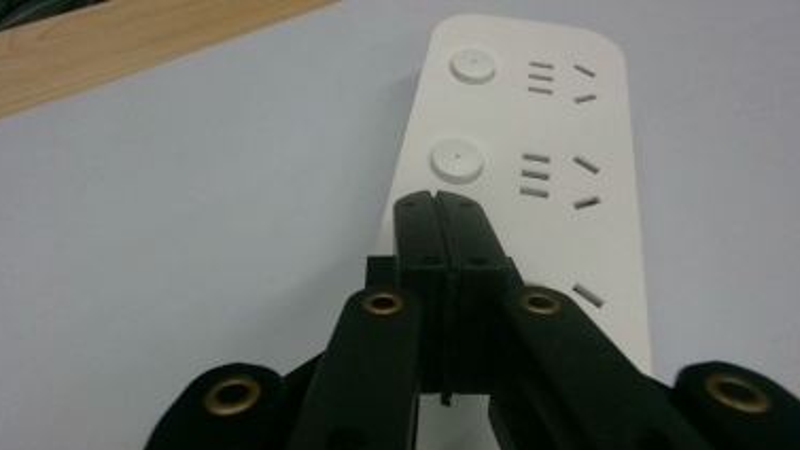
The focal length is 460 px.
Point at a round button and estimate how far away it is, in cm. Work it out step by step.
Pixel: (457, 162)
Opposite edges: (431, 162), (482, 162)
Size in the image = 482 - 431 = 51 px
Actual size ≈ 1.4 cm
Depth = focal length · actual size / size in the image = 460 · 1.4 / 51 = 12.6 cm
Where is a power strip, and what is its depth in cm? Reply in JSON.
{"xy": [578, 160], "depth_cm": 13.2}
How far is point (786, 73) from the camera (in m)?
0.208
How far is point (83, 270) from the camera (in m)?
0.148
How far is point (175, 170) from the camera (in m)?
0.170
